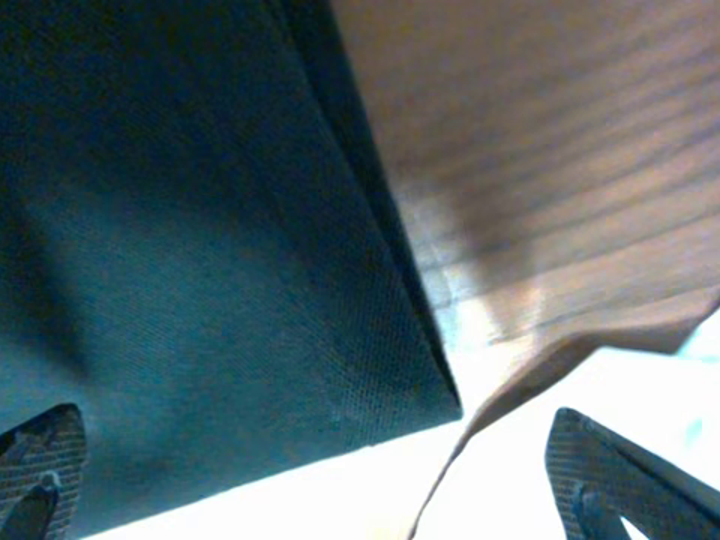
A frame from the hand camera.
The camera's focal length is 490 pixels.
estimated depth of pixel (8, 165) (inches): 3.1
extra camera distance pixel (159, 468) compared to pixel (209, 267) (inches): 0.9
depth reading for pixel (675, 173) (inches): 3.9
